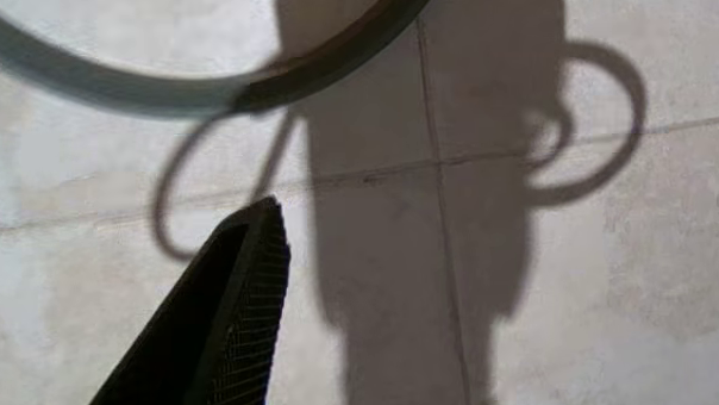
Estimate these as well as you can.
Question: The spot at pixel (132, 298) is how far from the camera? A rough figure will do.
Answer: 40 centimeters

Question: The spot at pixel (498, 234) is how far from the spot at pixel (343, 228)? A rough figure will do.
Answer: 8 centimeters

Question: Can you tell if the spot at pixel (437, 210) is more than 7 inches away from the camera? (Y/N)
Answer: Y

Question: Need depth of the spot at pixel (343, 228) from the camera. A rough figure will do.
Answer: 39 centimeters

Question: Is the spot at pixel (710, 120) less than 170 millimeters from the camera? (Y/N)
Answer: N

